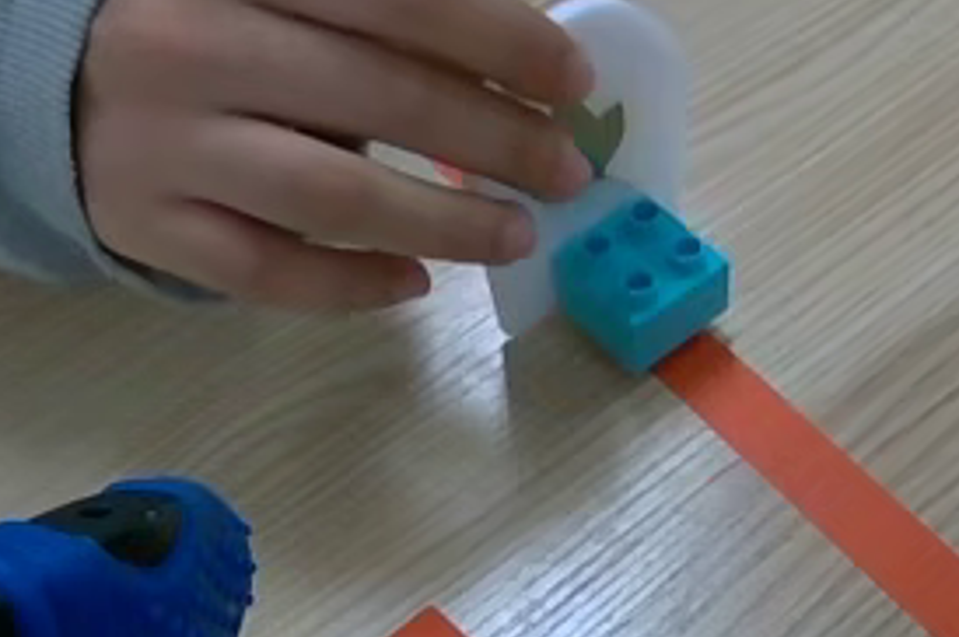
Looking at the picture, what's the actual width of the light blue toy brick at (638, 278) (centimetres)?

3.8 cm

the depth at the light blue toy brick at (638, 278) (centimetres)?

34.4 cm

